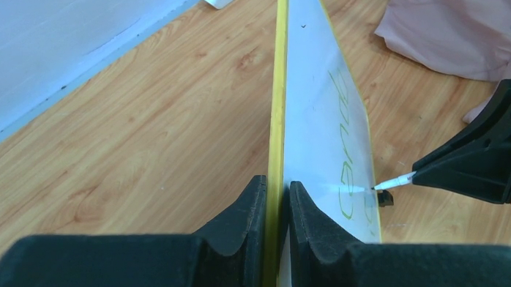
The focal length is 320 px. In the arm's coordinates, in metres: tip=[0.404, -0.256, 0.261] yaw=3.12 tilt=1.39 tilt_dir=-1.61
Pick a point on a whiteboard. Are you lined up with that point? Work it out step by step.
Whiteboard: at (326, 156)
Going straight down, the gripper lands at: (277, 185)
Gap right in the picture ≈ 0.038 m
Gap up in the picture ≈ 0.048 m
Picture right, in the arm's axes = (cos(yaw), sin(yaw)) = (cos(3.12), sin(3.12)) = (-1.000, 0.022)
Picture up, in the arm's axes = (-sin(yaw), cos(yaw)) = (-0.022, -1.000)
Move = gap right · picture right + gap up · picture up = 0.038 · (-1.000, 0.022) + 0.048 · (-0.022, -1.000) = (-0.039, -0.047) m
New position = tip + move = (0.404, -0.256) + (-0.039, -0.047) = (0.365, -0.303) m
Length of the move = √((-0.039)² + (-0.047)²) = 0.061 m
Lined up (within 0.02 m)? 0.061 ≥ 0.02, so no
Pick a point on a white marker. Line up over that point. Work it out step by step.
White marker: at (404, 179)
Going straight down, the gripper lands at: (277, 185)
Gap right in the picture ≈ 0.142 m
Gap up in the picture ≈ 0.079 m
Picture right, in the arm's axes = (cos(yaw), sin(yaw)) = (cos(3.12), sin(3.12)) = (-1.000, 0.022)
Picture up, in the arm's axes = (-sin(yaw), cos(yaw)) = (-0.022, -1.000)
Move = gap right · picture right + gap up · picture up = 0.142 · (-1.000, 0.022) + 0.079 · (-0.022, -1.000) = (-0.144, -0.076) m
New position = tip + move = (0.404, -0.256) + (-0.144, -0.076) = (0.260, -0.332) m
Length of the move = √((-0.144)² + (-0.076)²) = 0.163 m
Already lined up (within 0.02 m)? 0.163 ≥ 0.02, so no
